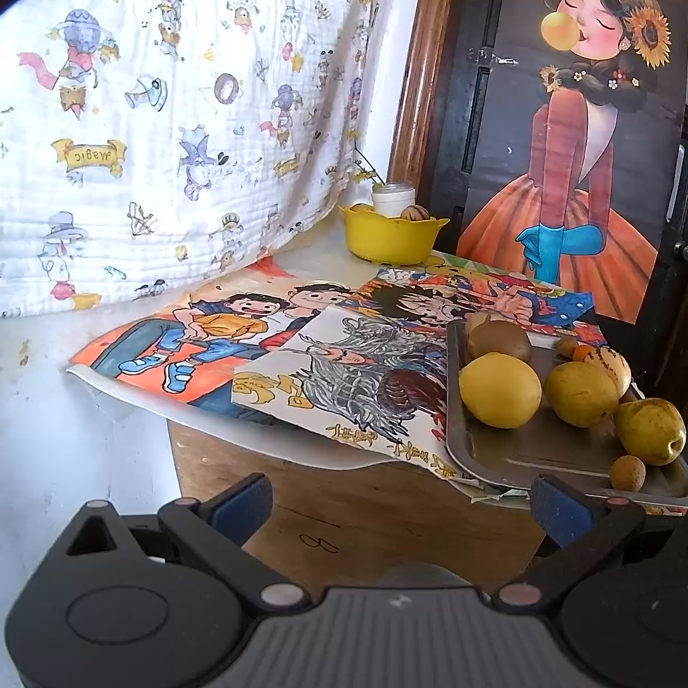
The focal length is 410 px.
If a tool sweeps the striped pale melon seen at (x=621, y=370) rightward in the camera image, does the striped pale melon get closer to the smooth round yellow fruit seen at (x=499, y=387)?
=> No
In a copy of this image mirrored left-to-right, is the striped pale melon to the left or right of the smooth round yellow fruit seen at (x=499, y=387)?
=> Left
